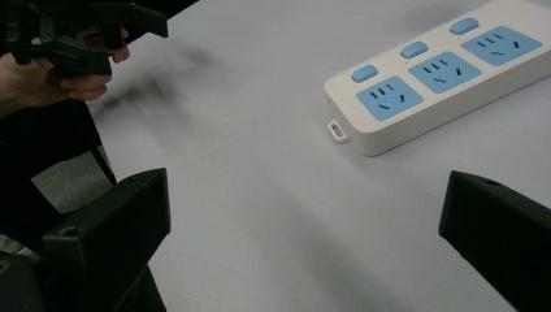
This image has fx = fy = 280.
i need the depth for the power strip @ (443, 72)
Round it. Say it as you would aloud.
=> nineteen centimetres
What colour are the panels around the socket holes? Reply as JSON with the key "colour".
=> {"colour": "light blue"}
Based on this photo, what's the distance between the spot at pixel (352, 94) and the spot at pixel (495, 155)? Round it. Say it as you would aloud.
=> ten centimetres
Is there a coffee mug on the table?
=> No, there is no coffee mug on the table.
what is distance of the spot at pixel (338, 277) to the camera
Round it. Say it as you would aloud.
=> seventeen centimetres
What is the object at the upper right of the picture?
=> A power strip
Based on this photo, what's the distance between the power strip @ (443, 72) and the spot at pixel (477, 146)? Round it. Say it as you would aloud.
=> five centimetres
